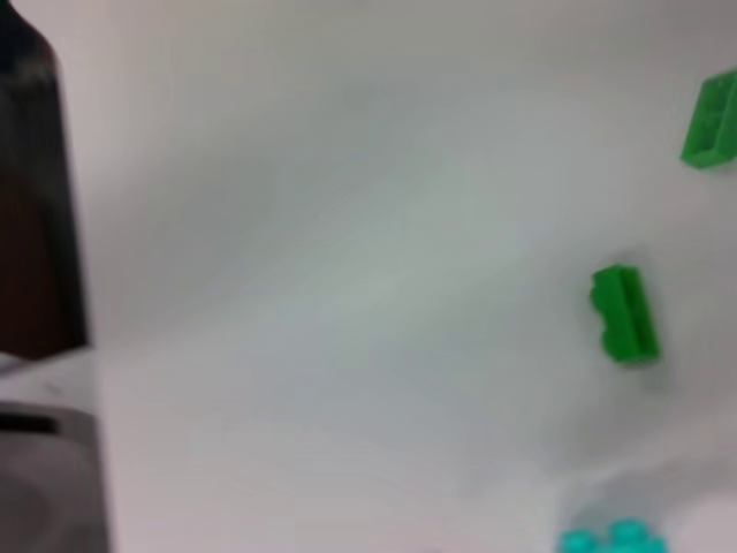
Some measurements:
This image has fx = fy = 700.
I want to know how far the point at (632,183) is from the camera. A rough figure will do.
10 inches
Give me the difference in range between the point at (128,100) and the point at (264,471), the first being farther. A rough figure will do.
2 inches
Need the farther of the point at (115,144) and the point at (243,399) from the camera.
the point at (115,144)
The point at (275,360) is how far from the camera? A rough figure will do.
11 inches
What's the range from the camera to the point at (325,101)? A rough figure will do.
12 inches
